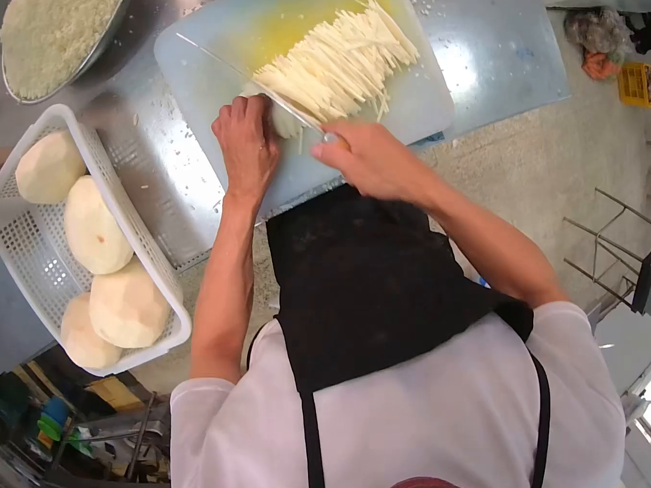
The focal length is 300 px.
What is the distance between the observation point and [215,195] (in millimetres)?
464

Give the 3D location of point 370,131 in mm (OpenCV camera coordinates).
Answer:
(45, -117, 290)

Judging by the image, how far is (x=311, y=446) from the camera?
0.547ft

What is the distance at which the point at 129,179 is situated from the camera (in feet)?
1.40

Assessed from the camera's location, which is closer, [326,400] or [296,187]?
[326,400]

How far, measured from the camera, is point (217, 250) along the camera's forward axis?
0.38 metres

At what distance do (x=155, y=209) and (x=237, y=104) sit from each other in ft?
0.81

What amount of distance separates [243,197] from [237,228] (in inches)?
1.60

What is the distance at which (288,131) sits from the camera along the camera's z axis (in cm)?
40.7

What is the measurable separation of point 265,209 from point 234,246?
0.370ft

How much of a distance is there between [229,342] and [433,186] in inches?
12.45

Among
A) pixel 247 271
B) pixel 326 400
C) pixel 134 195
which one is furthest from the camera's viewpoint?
pixel 134 195

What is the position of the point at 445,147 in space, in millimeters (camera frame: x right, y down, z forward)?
(568, -459, 1282)

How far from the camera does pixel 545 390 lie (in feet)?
0.53

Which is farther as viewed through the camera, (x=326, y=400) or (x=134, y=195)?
(x=134, y=195)

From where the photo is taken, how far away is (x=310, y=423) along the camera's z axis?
180 mm

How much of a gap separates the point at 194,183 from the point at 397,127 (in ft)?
1.11

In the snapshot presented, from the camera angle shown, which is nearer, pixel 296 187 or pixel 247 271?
pixel 247 271

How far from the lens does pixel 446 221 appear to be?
300 mm

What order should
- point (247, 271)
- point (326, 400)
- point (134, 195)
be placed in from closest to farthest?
point (326, 400) < point (247, 271) < point (134, 195)

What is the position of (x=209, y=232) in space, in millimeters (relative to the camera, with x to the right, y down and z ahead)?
(-200, -20, 483)

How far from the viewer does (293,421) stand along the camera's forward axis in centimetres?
18.2

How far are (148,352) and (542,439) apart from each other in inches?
22.19
